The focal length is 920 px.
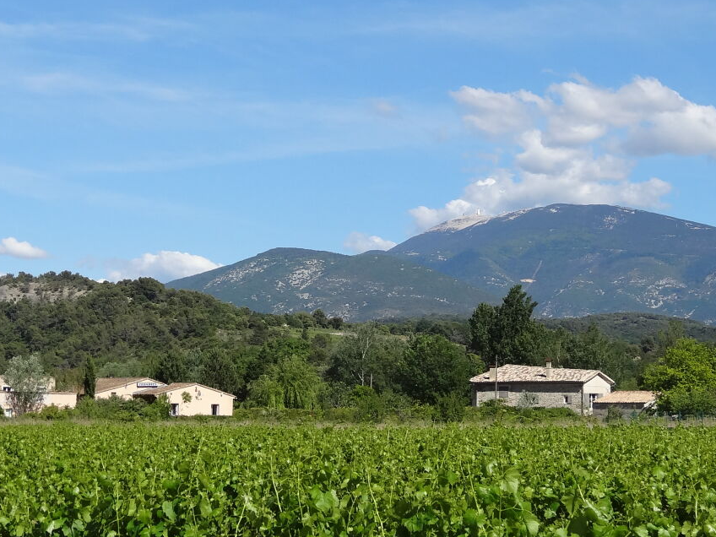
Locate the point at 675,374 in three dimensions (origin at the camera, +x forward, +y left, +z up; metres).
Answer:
(75.28, -26.32, -8.81)

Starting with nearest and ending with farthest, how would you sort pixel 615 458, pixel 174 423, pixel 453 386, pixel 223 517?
pixel 223 517, pixel 615 458, pixel 174 423, pixel 453 386

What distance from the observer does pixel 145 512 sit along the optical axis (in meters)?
7.74

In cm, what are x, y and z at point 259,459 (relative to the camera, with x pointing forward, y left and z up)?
(1211, 130, -254)

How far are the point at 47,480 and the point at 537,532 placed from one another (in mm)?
6234

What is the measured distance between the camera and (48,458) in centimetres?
1465

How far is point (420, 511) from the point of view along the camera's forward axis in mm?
6833

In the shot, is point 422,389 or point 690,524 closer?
point 690,524

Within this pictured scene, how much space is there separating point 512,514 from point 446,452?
8718 mm

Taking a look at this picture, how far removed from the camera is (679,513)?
9103 mm

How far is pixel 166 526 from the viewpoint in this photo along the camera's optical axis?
8104 millimetres

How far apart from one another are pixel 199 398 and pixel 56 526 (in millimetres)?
68413

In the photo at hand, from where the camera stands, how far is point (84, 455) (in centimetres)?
1513

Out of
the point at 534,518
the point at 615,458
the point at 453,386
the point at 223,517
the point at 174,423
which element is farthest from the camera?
the point at 453,386

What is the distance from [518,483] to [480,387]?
6864 cm

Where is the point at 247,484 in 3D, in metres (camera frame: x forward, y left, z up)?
(8.77, 1.06, -2.08)

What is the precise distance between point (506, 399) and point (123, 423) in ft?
125

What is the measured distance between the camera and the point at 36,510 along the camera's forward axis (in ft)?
29.0

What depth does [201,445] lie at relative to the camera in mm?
17456

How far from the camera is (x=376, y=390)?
261ft

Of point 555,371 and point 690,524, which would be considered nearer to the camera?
point 690,524

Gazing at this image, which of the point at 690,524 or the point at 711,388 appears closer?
the point at 690,524

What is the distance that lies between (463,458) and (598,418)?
38465 millimetres
